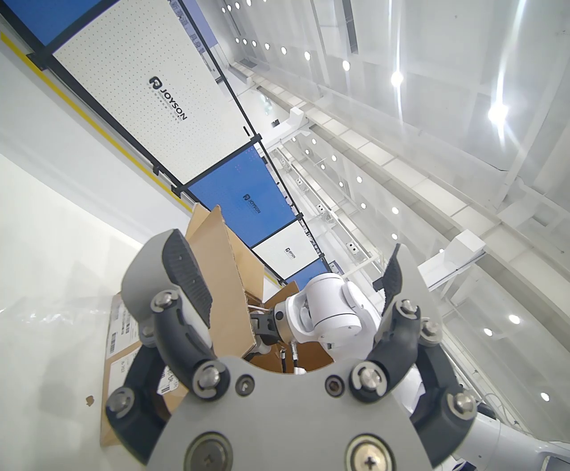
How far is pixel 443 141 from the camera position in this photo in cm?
430.0

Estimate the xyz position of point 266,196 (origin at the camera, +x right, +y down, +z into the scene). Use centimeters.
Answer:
(-35.3, -55.4, 299.5)

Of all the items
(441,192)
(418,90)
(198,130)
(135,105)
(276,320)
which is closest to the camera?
(276,320)

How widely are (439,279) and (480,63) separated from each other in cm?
424.5

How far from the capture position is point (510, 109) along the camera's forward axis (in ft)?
9.728

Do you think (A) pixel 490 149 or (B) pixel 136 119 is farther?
(A) pixel 490 149

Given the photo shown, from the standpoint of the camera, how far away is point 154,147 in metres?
2.036

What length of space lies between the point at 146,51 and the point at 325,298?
91.70 inches

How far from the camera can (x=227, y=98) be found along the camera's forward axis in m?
2.021

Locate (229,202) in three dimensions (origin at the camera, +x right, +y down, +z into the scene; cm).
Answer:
(-82.1, -44.2, 282.6)

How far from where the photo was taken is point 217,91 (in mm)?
1944

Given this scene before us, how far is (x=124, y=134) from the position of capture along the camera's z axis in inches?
73.40

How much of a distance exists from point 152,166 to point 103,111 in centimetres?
59.7

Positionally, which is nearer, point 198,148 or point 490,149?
point 198,148

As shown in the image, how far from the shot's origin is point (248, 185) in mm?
2766

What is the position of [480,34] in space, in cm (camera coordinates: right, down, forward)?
(273.3, -292.6, 264.1)

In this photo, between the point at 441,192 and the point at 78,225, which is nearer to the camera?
the point at 78,225

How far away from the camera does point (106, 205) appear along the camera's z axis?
4.461ft

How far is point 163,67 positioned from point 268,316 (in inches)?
89.49

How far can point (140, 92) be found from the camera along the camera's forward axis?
172.1cm

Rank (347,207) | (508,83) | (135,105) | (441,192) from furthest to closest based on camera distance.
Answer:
(347,207), (441,192), (508,83), (135,105)

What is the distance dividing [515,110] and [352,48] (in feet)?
11.638

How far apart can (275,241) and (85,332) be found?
337.3cm
